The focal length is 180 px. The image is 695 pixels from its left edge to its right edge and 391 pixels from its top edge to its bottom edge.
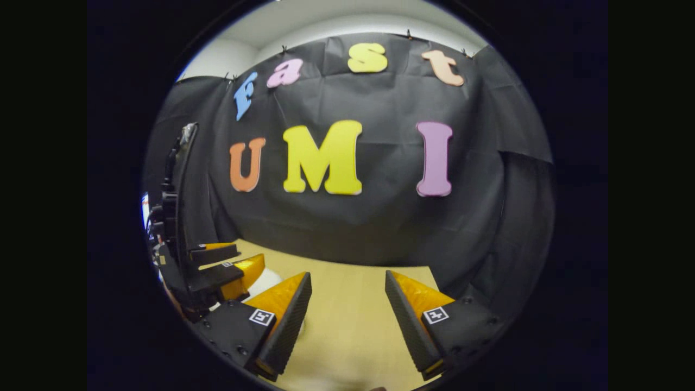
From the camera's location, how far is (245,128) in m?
0.824

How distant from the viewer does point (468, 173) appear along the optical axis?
0.598 meters

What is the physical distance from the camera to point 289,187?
2.524ft

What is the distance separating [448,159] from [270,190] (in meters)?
0.849

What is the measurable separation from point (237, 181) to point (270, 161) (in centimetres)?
30.7

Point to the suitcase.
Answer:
(264,282)

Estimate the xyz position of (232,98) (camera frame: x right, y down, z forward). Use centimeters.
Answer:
(-91.3, -88.3, 85.0)

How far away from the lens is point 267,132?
78.5 cm

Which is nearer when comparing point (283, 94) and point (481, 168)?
point (481, 168)

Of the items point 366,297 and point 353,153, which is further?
point 353,153

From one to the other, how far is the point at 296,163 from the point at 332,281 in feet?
2.004

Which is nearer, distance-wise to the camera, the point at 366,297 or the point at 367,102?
the point at 366,297

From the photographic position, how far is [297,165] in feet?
2.434

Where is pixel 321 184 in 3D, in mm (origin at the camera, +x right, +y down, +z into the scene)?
(-122, -70, 726)

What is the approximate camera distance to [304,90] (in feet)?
2.260

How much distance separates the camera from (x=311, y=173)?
72.8 cm

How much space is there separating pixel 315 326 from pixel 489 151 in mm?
1046

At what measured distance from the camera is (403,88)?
1.909 ft
